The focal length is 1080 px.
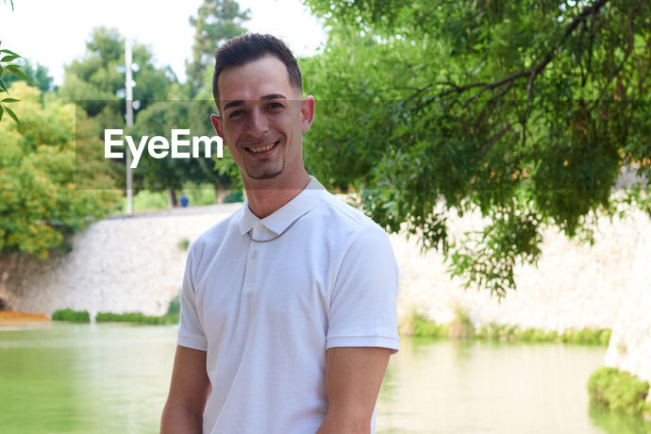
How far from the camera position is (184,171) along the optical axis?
35.7 meters

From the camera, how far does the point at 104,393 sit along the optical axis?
13303 millimetres

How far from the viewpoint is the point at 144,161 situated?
114 ft

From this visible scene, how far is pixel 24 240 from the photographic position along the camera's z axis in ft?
91.0

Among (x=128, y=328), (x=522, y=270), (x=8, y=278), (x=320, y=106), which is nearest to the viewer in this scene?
(x=320, y=106)

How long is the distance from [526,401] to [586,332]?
750 cm

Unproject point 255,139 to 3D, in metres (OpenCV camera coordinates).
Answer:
(-0.11, -0.12, 1.66)

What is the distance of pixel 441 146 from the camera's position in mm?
5647

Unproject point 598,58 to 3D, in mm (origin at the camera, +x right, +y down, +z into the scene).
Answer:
(1478, -865, 5894)

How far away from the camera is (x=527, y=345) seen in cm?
1969

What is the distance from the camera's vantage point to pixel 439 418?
37.7 ft

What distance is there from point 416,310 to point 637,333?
9.88 m

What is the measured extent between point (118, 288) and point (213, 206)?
334cm

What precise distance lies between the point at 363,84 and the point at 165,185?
2977 cm

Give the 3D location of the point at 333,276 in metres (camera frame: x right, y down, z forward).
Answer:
(0.01, 0.09, 1.57)

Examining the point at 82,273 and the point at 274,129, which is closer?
the point at 274,129

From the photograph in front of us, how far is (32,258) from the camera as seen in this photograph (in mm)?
29854

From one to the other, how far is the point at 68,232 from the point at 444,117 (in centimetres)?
2485

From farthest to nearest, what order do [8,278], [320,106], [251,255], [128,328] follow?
[8,278], [128,328], [320,106], [251,255]

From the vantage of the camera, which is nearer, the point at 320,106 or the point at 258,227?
the point at 258,227

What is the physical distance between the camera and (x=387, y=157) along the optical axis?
5719 millimetres

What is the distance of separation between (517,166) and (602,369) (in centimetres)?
814

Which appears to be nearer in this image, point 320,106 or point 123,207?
point 320,106
